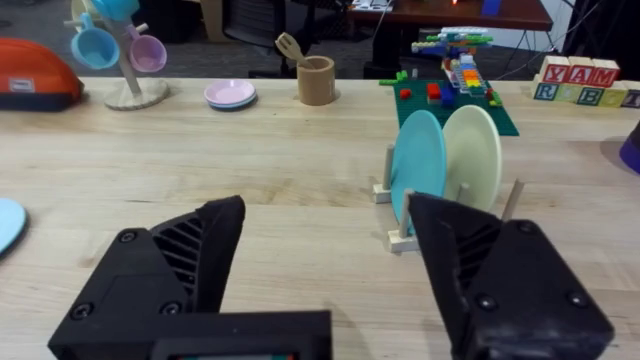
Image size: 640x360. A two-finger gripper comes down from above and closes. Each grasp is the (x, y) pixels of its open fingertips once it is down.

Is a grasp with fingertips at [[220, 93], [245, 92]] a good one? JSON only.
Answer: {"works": false, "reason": "too_narrow"}

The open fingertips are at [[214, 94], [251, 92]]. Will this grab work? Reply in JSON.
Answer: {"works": false, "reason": "too_narrow"}

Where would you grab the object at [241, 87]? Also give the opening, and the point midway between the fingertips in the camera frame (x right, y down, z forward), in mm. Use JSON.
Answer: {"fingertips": [[202, 102], [259, 94]], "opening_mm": 90, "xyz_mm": [-149, -123, 588]}

